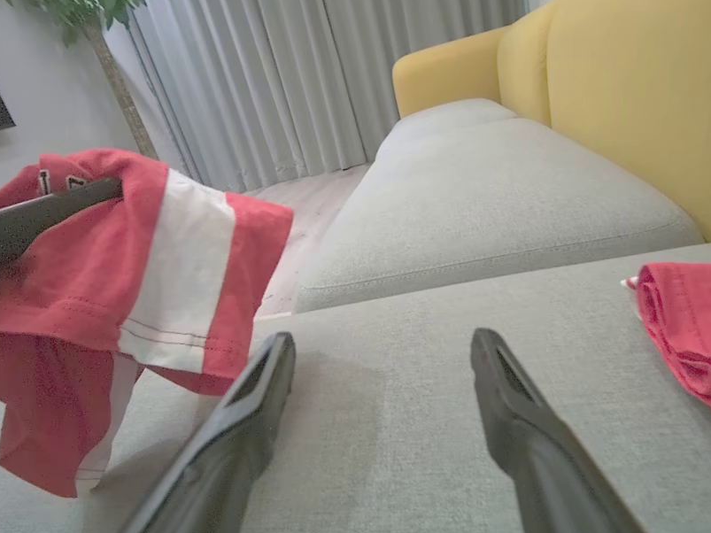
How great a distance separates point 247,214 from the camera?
0.801ft

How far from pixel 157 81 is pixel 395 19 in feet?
6.46

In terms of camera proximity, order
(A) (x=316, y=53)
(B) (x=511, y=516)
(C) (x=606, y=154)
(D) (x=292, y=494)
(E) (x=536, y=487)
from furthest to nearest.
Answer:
(A) (x=316, y=53), (C) (x=606, y=154), (D) (x=292, y=494), (B) (x=511, y=516), (E) (x=536, y=487)

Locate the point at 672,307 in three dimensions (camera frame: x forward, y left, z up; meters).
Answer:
(0.222, -0.170, -0.022)

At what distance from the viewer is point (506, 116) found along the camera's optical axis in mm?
1567

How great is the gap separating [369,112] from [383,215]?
3.05 meters

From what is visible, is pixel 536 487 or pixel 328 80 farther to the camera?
pixel 328 80

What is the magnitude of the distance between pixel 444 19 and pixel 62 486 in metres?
3.64

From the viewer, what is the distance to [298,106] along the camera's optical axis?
3.63 m

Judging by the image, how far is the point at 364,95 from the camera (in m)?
3.52

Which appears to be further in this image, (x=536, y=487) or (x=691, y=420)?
(x=691, y=420)

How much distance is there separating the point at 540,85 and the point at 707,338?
58.32 inches

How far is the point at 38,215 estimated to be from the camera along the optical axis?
0.21 meters

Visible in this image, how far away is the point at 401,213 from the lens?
0.70 meters

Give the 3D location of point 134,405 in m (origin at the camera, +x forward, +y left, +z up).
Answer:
(0.346, 0.177, -0.111)

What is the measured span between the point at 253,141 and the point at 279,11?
0.97 metres

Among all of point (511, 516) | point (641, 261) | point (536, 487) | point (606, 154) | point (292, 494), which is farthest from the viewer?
point (606, 154)

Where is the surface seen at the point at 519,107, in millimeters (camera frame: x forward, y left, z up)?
(1815, -672, 649)

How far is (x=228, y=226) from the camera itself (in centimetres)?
23.6

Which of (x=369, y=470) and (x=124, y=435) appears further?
(x=124, y=435)

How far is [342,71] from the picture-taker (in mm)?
3487

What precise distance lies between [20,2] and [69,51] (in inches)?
13.98

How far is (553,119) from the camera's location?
53.92 inches
